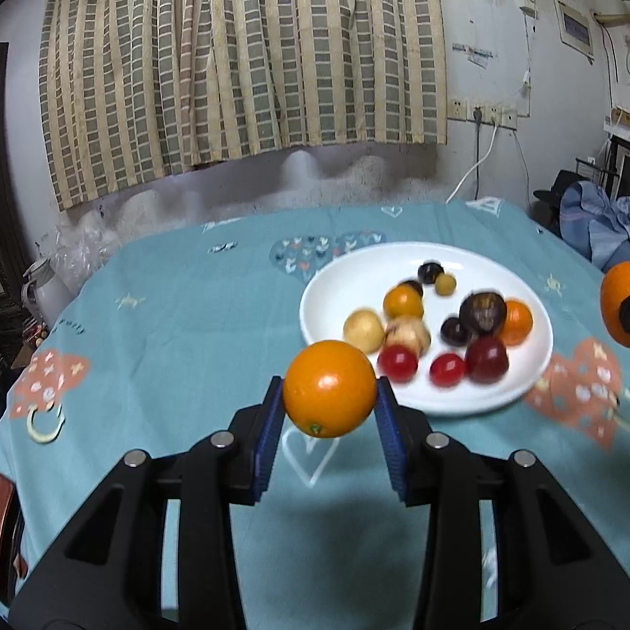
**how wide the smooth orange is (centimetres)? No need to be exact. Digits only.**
4

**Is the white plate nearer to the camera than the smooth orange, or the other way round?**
smooth orange

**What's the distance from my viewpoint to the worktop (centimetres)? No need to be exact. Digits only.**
31

